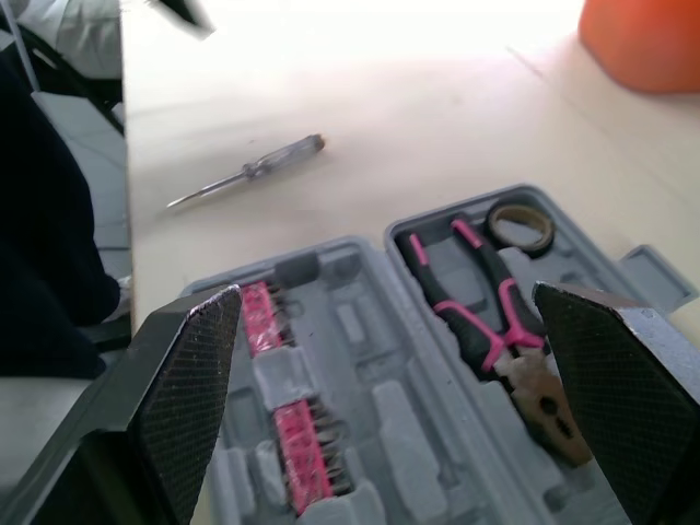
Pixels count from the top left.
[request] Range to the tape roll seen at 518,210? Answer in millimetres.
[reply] Approx. 288 mm.
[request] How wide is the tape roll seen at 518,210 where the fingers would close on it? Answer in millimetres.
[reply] Approx. 44 mm.
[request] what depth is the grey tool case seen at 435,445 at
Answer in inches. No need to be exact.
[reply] Approx. 8 in.
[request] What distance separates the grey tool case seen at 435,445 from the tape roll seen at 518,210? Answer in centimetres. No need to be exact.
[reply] Approx. 17 cm.
